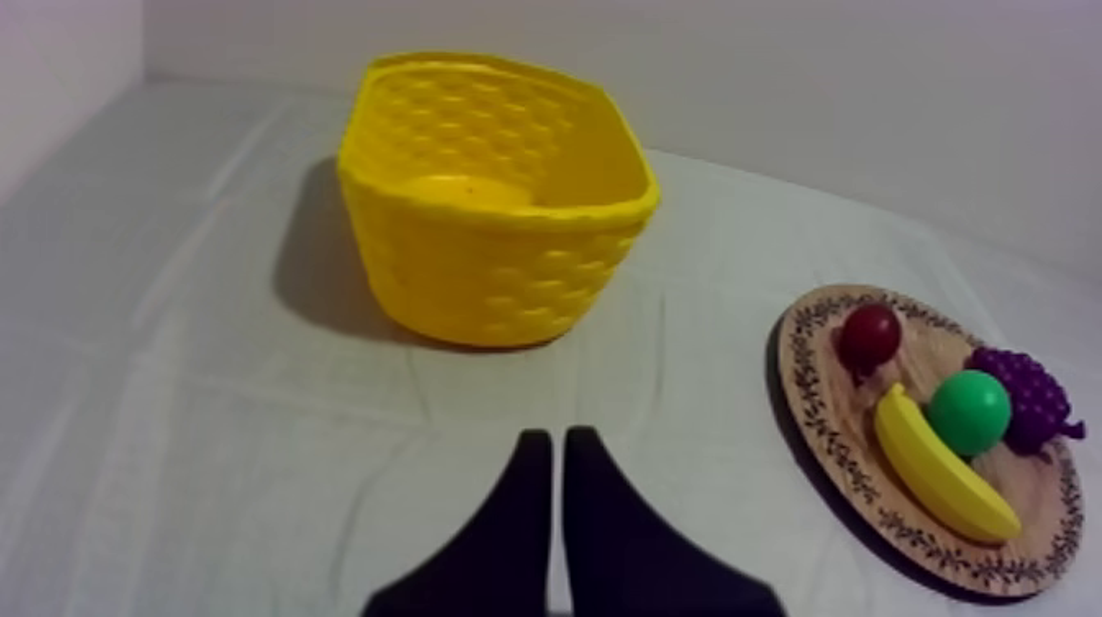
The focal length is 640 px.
Reading the image from its top edge downward, does the banana come after the small red fruit @ [869, 338]?
1. no 2. yes
Answer: 2. yes
At the same range, which of the basket @ [499, 184] or the banana would return fewer points to a depth camera?
1. the banana 2. the basket
Answer: 1. the banana
Scanned at equal distance, which of the banana or the basket @ [499, 184] would fill fewer pixels of a time-of-flight sensor's image?
1. the basket 2. the banana
Answer: 2. the banana
